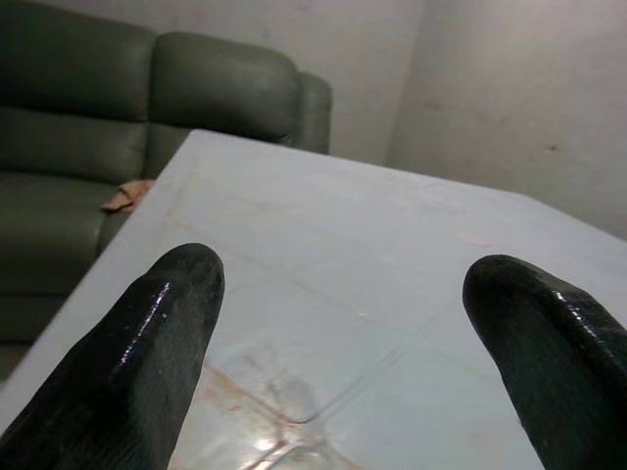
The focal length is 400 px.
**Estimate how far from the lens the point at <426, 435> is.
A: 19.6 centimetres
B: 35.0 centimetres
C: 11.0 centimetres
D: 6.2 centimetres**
A: 19.6 centimetres

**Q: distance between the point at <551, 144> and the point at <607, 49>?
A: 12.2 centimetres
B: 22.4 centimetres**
B: 22.4 centimetres

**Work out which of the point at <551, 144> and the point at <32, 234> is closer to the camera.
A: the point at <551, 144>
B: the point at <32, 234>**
B: the point at <32, 234>

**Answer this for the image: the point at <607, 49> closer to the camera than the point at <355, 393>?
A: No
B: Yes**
A: No

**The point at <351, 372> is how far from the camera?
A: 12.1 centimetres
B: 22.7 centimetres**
B: 22.7 centimetres

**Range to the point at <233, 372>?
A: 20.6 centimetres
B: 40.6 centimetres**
A: 20.6 centimetres

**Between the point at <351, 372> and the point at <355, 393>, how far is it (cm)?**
1.5 centimetres.

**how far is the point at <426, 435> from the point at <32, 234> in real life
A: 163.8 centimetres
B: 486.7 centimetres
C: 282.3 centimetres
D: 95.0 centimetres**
D: 95.0 centimetres

